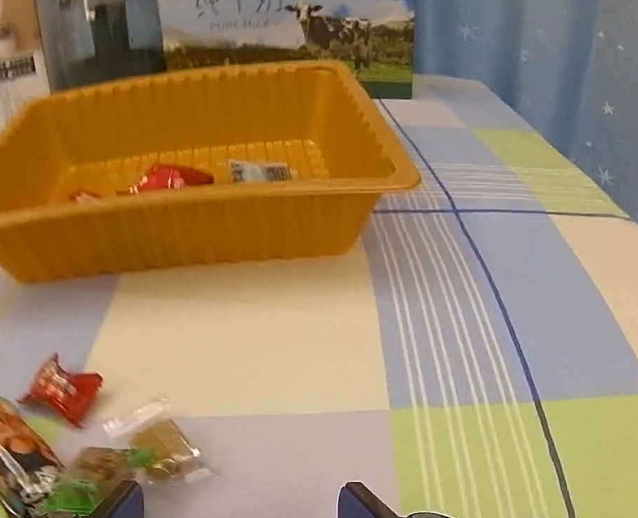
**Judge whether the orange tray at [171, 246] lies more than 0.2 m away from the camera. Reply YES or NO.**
YES

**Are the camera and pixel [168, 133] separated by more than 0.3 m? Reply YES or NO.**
YES

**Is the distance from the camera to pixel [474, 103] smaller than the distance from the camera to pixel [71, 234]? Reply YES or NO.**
NO

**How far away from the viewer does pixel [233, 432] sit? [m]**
around 0.210 m

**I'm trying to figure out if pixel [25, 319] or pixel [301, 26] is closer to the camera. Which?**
pixel [25, 319]

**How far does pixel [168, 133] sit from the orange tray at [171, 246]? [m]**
around 0.173 m

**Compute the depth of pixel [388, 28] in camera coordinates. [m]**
around 0.547 m

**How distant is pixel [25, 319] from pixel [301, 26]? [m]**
around 0.426 m

